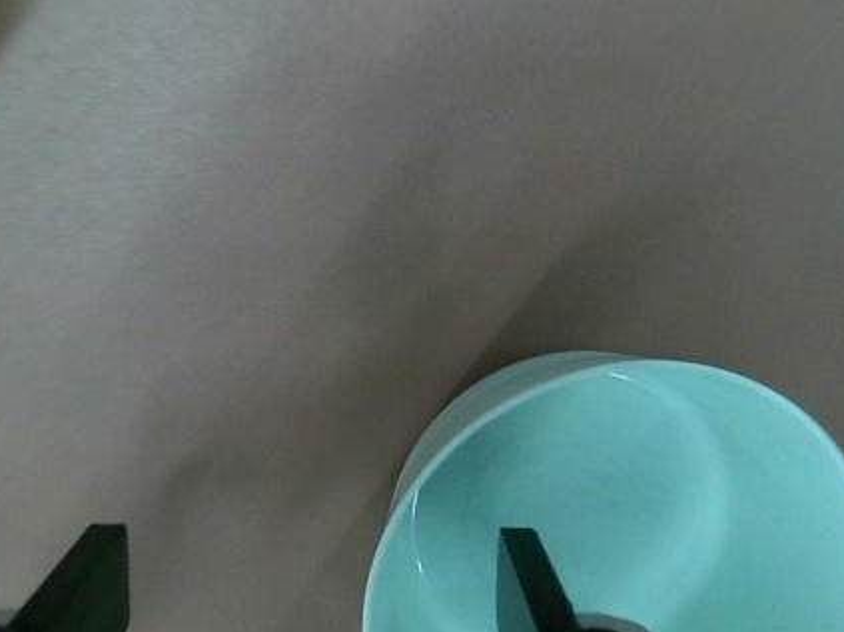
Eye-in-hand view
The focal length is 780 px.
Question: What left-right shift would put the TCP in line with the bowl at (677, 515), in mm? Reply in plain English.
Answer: In the left-right direction, the bowl at (677, 515) is displaced from the claw by 95 mm right.

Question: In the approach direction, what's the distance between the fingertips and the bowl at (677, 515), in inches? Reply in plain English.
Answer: The forward offset of the bowl at (677, 515) from the gripper's fingertips along the approach axis is 1.6 in.

